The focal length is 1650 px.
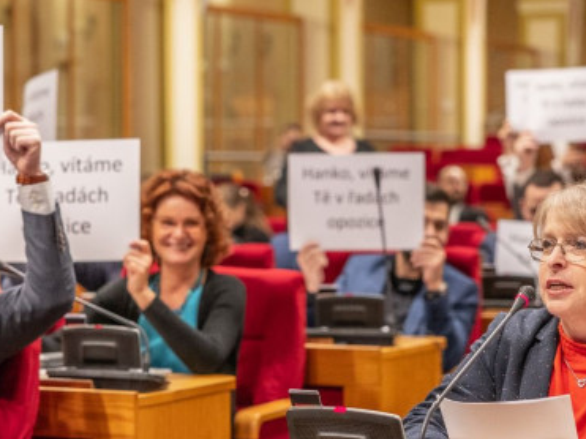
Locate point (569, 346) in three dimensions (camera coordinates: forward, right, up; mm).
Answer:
(3001, 501, -231)

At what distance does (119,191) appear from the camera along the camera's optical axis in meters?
4.72

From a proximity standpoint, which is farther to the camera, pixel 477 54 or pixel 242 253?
pixel 477 54

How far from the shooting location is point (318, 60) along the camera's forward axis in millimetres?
16173

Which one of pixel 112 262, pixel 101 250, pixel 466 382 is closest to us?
pixel 466 382

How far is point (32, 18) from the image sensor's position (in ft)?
44.3

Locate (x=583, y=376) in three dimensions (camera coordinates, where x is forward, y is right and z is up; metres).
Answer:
(2.98, 0.52, -0.28)

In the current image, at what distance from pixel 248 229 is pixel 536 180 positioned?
183 centimetres

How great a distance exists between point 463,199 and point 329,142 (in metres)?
3.09

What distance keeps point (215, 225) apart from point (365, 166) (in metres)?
1.27

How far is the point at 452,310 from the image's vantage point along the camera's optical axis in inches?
228

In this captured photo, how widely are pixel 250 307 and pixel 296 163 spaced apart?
1245 mm

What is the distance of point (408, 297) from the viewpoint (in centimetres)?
600

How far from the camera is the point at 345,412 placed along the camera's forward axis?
8.29 ft

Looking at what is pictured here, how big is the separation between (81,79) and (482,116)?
692 cm

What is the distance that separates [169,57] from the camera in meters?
13.5

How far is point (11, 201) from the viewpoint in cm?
470

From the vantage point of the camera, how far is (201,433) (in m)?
4.24

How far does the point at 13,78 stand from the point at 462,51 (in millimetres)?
6859

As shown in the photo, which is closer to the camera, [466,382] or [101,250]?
[466,382]

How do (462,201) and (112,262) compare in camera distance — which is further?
(462,201)

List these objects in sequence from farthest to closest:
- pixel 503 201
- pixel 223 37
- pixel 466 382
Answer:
pixel 223 37, pixel 503 201, pixel 466 382

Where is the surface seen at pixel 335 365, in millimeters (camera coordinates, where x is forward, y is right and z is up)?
(4993, 129, -443)
